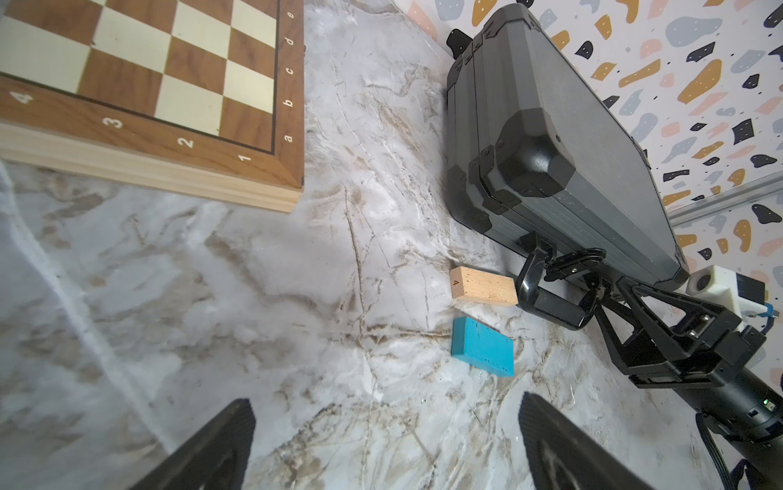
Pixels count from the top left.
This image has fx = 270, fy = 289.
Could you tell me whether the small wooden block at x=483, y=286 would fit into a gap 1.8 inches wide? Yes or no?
yes
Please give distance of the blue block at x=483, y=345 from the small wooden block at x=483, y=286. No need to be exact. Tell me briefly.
Close to 2 inches.
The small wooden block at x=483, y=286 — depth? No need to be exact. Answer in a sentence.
It's 10 inches away.
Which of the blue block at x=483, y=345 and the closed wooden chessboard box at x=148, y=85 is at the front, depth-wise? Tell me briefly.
The closed wooden chessboard box, it seems.
